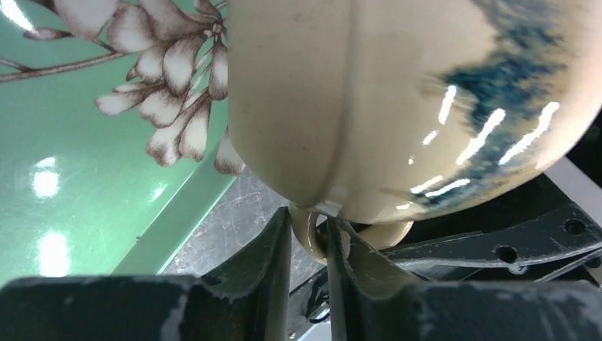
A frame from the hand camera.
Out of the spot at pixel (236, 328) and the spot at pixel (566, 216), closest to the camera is the spot at pixel (236, 328).
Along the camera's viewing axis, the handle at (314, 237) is thirteen centimetres out.
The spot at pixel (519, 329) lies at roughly three centimetres from the camera.
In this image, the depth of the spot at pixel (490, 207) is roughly seventeen centimetres.
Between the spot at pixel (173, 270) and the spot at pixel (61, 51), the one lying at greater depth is the spot at pixel (173, 270).
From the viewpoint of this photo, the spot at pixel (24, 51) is eleven centimetres away.
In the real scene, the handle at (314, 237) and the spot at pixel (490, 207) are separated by ten centimetres, point to point.
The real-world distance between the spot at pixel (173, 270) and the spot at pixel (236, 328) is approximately nineteen centimetres.
